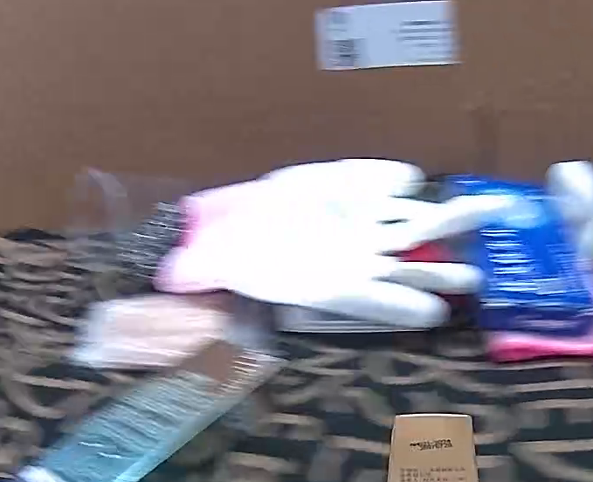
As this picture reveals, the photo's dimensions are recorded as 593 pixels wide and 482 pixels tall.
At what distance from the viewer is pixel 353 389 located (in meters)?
0.270

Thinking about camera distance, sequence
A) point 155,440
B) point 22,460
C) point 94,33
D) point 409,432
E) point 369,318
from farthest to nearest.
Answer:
point 94,33 → point 369,318 → point 22,460 → point 155,440 → point 409,432

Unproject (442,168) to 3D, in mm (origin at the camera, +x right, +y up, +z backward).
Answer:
(90, 46, -401)

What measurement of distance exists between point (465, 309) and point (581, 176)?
0.100 m

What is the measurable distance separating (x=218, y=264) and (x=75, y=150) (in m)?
0.214

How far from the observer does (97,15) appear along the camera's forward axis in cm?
43.9

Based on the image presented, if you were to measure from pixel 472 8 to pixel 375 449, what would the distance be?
260 millimetres

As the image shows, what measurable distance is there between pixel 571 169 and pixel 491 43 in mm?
91

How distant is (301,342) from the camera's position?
31.1 centimetres

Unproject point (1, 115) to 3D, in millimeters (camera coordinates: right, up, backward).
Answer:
(-249, 110, -499)

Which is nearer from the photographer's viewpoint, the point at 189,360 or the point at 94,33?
the point at 189,360

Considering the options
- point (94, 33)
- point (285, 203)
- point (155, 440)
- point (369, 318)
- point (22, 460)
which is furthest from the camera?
point (94, 33)

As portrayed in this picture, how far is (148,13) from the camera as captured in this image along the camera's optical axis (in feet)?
1.396

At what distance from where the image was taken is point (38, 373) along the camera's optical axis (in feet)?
1.021

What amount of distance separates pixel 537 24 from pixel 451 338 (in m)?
0.194

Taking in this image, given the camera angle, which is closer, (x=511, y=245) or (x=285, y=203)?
(x=511, y=245)

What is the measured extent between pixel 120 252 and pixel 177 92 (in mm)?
115

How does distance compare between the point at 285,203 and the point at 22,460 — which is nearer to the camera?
the point at 22,460

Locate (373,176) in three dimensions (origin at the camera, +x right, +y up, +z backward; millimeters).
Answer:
(42, 36, -356)

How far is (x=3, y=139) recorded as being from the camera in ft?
1.662

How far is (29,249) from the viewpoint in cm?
47.7

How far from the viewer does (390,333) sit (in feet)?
1.017

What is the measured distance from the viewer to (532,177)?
15.11 inches
